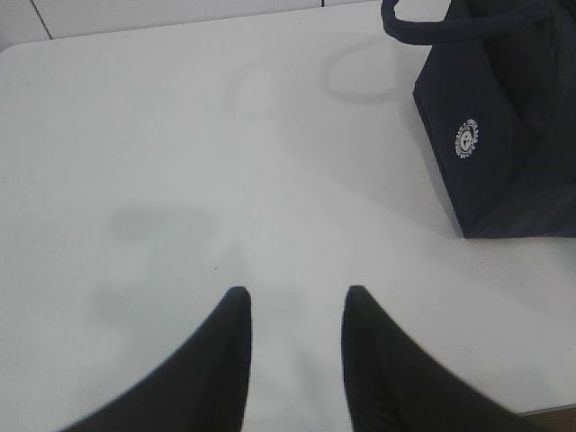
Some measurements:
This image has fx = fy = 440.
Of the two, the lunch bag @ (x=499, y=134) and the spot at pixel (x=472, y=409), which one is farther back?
The lunch bag @ (x=499, y=134).

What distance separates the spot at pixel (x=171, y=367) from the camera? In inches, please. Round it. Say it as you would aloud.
Three inches.

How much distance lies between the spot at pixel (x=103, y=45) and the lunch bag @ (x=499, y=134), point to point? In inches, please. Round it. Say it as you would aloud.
Seventeen inches.

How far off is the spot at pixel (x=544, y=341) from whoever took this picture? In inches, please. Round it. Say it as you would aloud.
Twelve inches.

